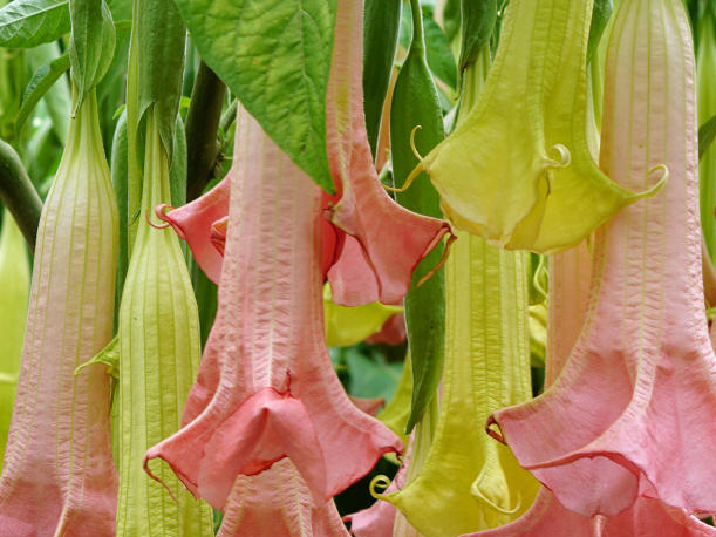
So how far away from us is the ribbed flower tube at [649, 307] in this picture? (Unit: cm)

74.0cm

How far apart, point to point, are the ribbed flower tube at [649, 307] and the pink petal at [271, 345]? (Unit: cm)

13.2cm

